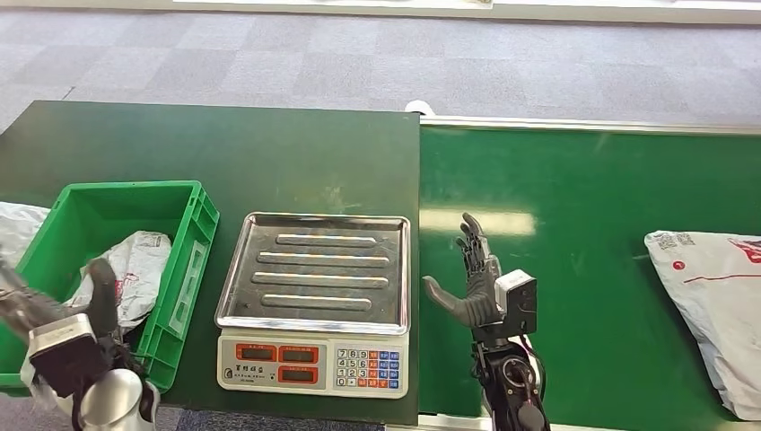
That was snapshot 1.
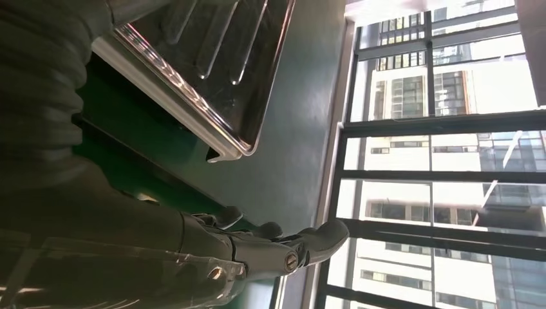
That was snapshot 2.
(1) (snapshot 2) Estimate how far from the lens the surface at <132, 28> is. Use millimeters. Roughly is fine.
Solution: ~193 millimetres
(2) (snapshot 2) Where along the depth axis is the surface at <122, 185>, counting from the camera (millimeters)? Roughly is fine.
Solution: ~302 millimetres
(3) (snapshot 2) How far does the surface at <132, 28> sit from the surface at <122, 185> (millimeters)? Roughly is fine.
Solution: ~176 millimetres
